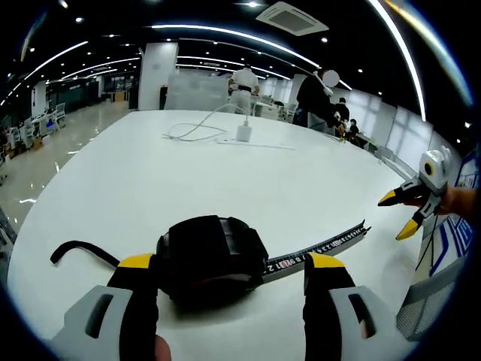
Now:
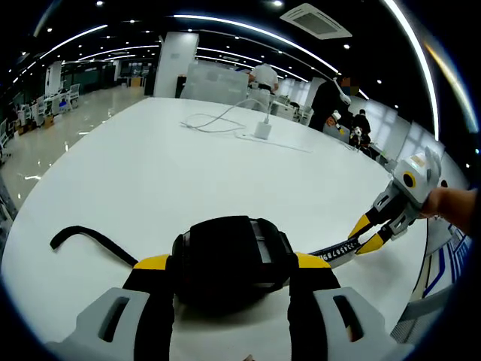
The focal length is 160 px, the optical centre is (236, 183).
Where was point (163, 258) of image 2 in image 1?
[146, 257]
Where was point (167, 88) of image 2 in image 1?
[151, 100]
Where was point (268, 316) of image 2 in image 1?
[255, 310]
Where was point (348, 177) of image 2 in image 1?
[334, 168]
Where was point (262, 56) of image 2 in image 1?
[242, 59]
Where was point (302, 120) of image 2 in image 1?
[287, 118]
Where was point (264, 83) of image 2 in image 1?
[245, 84]
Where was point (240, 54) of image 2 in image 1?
[220, 59]
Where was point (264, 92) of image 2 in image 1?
[244, 93]
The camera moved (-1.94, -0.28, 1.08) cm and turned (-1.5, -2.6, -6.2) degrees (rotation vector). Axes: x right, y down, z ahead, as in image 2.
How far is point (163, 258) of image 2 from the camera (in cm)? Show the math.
In image 1: (146, 257)
Lens distortion: too large to triangulate
Depth ~ 8.7 cm
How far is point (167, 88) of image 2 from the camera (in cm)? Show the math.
In image 1: (151, 100)
Lens distortion: too large to triangulate
Depth ~ 349.0 cm
